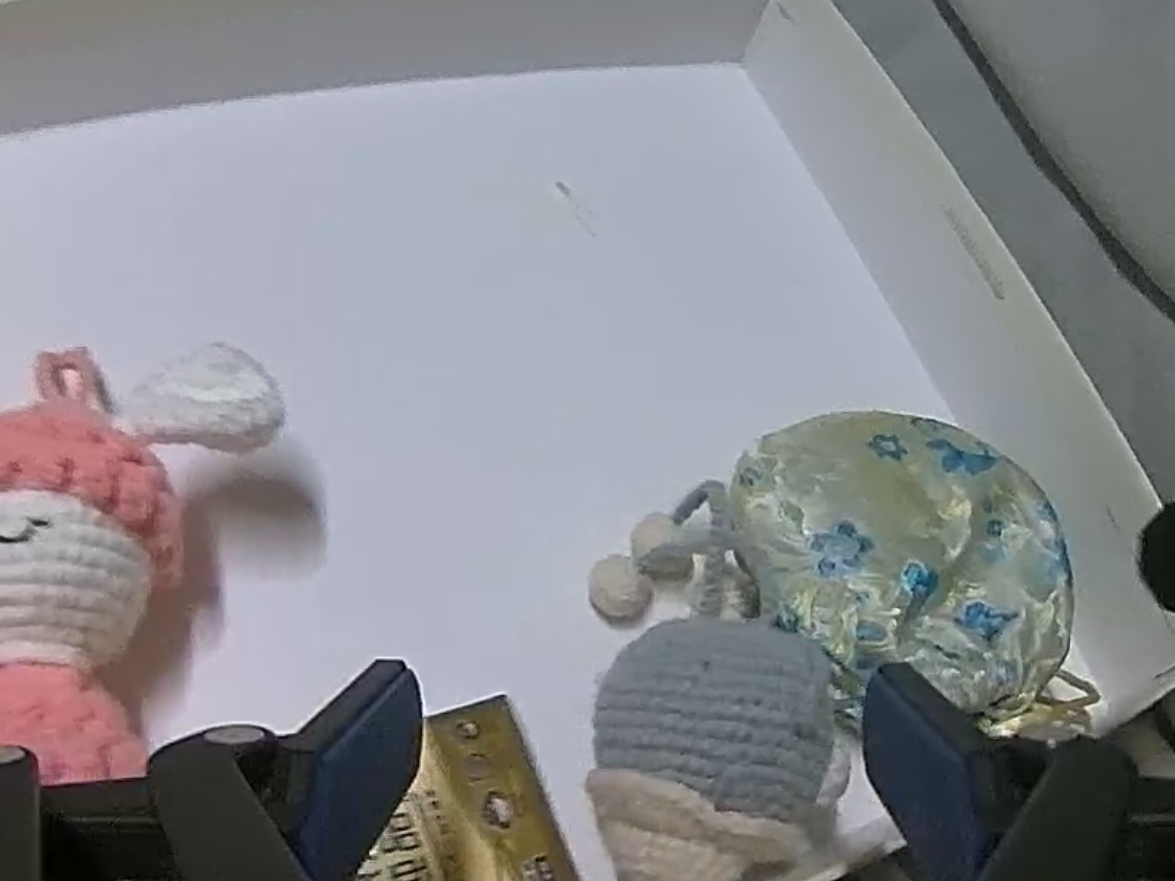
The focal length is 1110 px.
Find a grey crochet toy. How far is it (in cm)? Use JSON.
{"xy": [722, 760], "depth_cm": 20.1}
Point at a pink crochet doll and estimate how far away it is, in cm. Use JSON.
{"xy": [42, 508], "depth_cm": 18.2}
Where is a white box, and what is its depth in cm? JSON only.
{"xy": [542, 227], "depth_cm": 32.0}
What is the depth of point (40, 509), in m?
0.181
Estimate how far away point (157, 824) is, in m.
0.088
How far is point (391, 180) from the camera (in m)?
0.313
